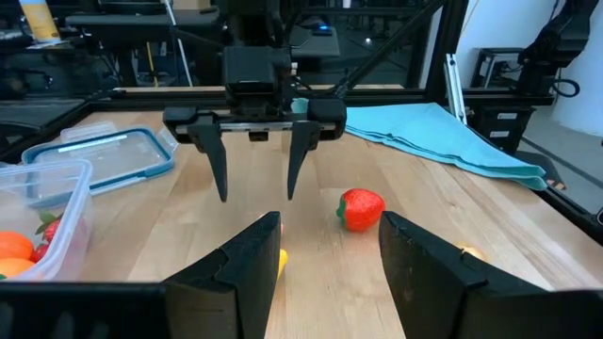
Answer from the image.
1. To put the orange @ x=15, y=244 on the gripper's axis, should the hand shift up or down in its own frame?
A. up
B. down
B
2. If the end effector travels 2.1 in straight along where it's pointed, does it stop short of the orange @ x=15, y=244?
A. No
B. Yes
B
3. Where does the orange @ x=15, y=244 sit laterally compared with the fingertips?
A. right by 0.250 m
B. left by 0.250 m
B
